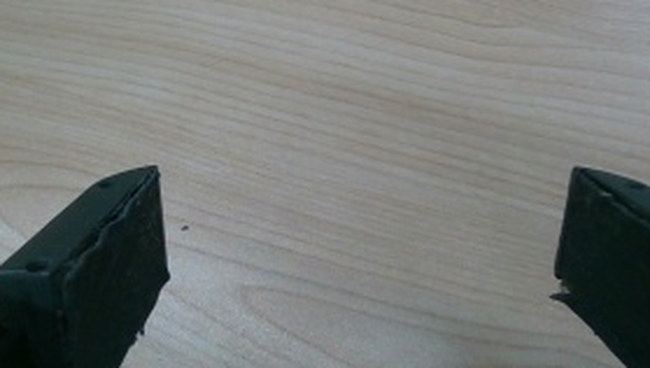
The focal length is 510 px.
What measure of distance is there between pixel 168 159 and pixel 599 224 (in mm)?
123

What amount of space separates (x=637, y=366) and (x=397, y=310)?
5.9 centimetres

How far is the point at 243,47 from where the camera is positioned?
0.616 ft

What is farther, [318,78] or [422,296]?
[318,78]

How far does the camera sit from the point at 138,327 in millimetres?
86

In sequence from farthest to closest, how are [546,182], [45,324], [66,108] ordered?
[66,108], [546,182], [45,324]

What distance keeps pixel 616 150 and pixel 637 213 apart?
9.0 cm

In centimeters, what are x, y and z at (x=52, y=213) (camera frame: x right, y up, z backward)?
(-8.2, -0.9, -15.1)

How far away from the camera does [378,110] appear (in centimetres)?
16.9

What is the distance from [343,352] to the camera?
127 millimetres

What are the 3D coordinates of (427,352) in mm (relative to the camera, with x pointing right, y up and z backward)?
(25, -41, -127)

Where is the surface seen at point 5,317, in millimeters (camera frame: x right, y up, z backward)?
(-40, -17, -63)

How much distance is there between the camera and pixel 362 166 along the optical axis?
158mm

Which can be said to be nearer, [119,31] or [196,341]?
[196,341]

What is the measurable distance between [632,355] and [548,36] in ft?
0.45

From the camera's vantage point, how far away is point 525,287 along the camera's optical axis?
0.442 feet

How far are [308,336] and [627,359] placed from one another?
2.79 inches

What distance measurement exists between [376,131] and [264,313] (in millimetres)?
68

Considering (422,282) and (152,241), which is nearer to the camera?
(152,241)

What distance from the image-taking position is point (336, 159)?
15.9 cm

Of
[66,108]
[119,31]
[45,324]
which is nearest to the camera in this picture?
[45,324]

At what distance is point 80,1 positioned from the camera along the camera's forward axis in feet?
0.68

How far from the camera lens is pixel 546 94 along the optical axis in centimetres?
17.1
